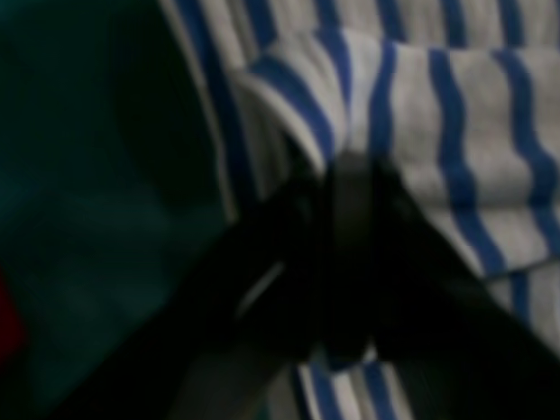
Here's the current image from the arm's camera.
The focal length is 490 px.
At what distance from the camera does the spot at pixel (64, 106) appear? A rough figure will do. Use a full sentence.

The z-distance from the camera to the spot at pixel (64, 106) is 15 cm.

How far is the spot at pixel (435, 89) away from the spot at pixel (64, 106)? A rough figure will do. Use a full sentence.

The estimated distance from the spot at pixel (64, 106) to the spot at pixel (435, 89) is 11 cm.

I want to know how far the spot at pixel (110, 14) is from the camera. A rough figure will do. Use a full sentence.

The spot at pixel (110, 14) is at a depth of 15 cm.

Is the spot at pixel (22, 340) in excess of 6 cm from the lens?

yes

